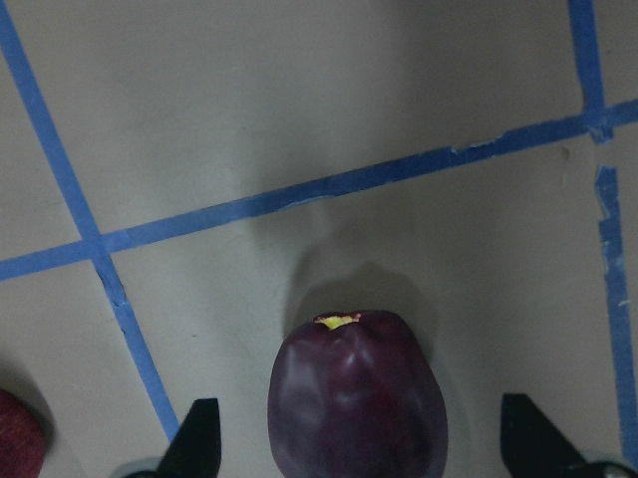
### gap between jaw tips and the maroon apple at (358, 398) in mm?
4 mm.

